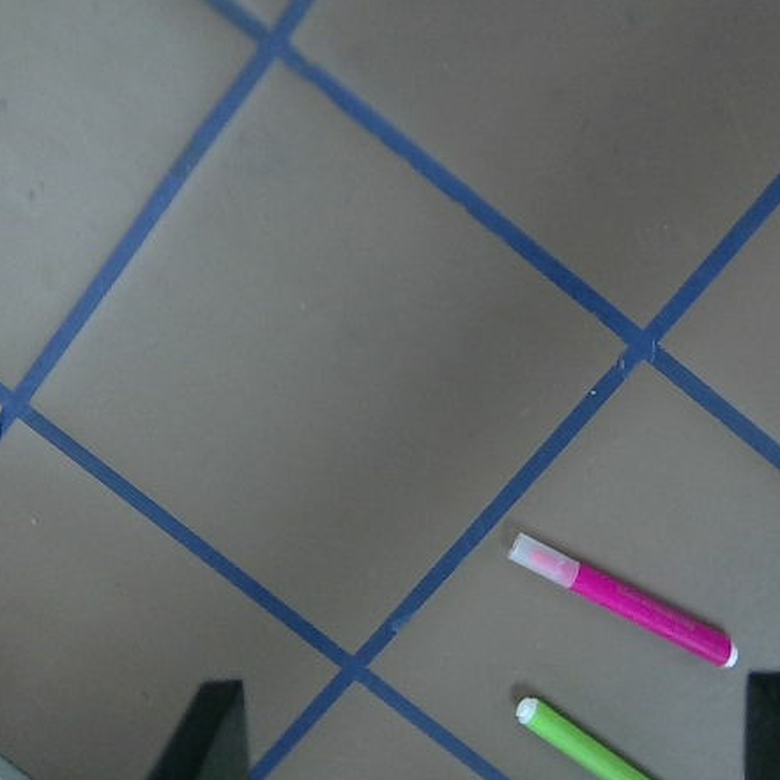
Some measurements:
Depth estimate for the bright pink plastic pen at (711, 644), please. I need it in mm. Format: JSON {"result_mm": 435}
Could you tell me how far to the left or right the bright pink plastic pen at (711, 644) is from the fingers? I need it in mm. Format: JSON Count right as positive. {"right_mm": 136}
